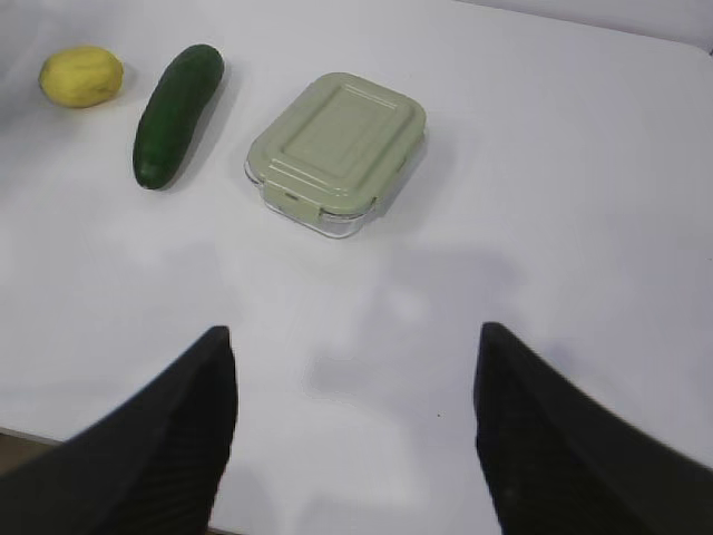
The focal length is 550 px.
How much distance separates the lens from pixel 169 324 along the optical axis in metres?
0.372

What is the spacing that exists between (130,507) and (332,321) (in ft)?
1.060

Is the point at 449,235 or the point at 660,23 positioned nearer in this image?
the point at 449,235

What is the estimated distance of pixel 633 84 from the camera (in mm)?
585

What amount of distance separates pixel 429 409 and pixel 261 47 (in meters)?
0.395

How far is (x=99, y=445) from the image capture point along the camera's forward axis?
7.4 cm

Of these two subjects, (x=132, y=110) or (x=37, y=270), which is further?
(x=132, y=110)

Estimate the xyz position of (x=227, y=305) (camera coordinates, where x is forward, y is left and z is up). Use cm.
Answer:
(38.5, 9.2, -4.1)

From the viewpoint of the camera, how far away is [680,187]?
50.1 cm

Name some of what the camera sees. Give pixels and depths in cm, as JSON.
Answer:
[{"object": "lunch box", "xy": [337, 146], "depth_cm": 40.1}]

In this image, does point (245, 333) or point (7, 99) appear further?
point (7, 99)

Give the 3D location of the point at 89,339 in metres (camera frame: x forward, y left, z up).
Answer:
(0.360, 0.176, -0.060)

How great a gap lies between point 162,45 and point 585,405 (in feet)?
1.839

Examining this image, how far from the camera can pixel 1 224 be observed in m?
0.403

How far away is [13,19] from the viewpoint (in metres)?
0.543

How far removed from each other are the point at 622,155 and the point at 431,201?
20.0 centimetres

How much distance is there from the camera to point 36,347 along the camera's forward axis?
353 mm

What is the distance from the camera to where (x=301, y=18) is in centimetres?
59.3
